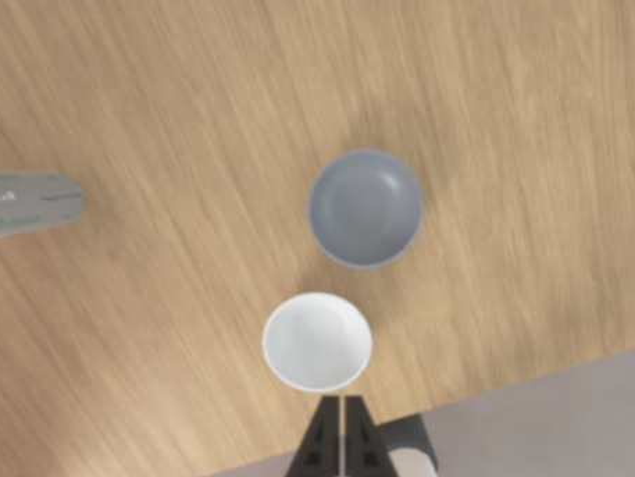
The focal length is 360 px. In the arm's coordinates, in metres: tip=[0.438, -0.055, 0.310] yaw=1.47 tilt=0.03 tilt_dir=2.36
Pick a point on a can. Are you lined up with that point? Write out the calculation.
Can: at (9, 203)
Going straight down, the gripper lands at: (335, 228)
Error right in the picture ≈ -0.265 m
Error up in the picture ≈ 0.036 m
Picture right, in the arm's axes = (cos(yaw), sin(yaw)) = (cos(1.47), sin(1.47)) = (0.101, 0.995)
Picture up, in the arm's axes = (-sin(yaw), cos(yaw)) = (-0.995, 0.101)
Move = error right * picture right + error up * picture up = -0.265 * (0.101, 0.995) + 0.036 * (-0.995, 0.101) = (-0.063, -0.260) m
Target = tip + move = (0.438, -0.055) + (-0.063, -0.260) = (0.375, -0.315) m
Length of the move = sqrt((-0.063)^2 + (-0.260)^2) = 0.268 m
Lined up (within 0.02 m)? 0.268 >= 0.02, so no
